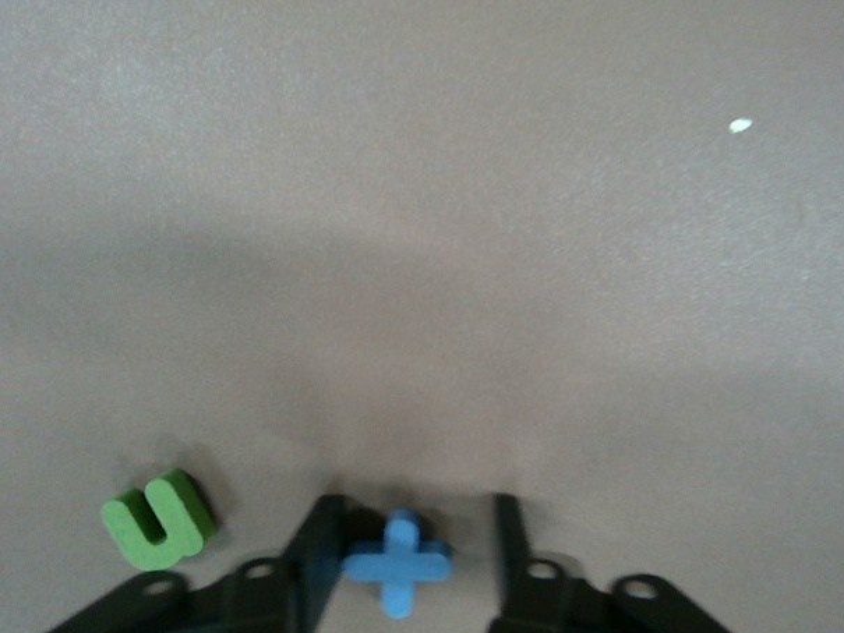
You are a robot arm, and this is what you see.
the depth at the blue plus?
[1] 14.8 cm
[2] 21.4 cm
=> [1]
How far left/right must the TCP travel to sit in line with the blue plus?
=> 0.3 cm left.
